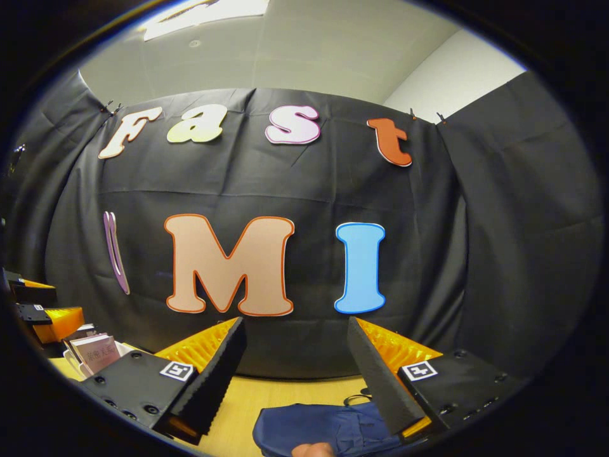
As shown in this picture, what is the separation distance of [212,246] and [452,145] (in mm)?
1125

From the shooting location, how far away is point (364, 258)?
0.569 metres

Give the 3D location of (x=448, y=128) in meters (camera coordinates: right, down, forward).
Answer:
(0.751, -0.599, 0.739)

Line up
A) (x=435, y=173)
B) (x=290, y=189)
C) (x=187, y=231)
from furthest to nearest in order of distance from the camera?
(x=435, y=173) → (x=290, y=189) → (x=187, y=231)

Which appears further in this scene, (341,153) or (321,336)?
(341,153)

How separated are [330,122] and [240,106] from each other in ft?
1.173

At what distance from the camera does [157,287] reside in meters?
0.458

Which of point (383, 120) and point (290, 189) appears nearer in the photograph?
point (290, 189)

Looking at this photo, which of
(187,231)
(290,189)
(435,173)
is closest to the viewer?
(187,231)

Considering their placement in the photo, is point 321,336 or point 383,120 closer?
point 321,336

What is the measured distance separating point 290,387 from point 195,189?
767mm

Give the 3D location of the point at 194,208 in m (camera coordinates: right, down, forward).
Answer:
(-0.315, -0.067, 0.520)

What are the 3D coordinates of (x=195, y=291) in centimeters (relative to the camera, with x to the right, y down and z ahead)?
(-29.5, 19.1, 46.7)

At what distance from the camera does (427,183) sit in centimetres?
68.7

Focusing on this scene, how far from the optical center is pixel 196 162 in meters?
0.553

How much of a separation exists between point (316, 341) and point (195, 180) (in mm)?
644

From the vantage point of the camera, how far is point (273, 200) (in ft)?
1.847

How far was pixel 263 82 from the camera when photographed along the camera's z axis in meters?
1.331

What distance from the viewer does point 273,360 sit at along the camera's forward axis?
1.544 ft

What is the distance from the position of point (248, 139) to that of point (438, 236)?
769 mm

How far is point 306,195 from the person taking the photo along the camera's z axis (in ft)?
1.922

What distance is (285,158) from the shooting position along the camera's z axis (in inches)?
24.03

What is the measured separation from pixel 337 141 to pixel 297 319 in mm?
660
